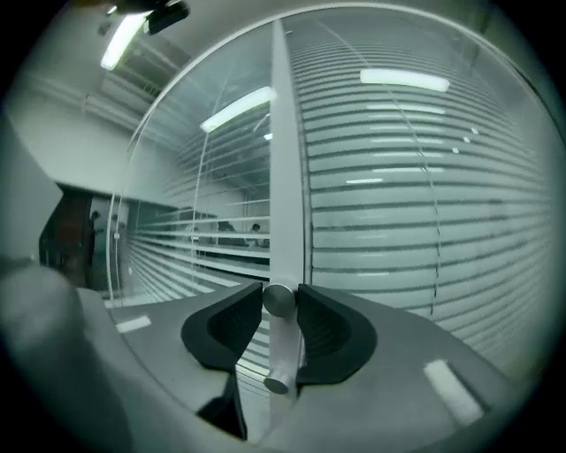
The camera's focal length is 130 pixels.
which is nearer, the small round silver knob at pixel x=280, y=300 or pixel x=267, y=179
the small round silver knob at pixel x=280, y=300
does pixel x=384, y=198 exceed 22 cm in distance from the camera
no
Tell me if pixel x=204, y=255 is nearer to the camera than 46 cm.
yes
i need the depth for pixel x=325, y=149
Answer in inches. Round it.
around 6 in
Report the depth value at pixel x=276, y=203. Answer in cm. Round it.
around 14 cm
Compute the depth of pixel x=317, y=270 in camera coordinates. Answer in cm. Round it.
around 14 cm
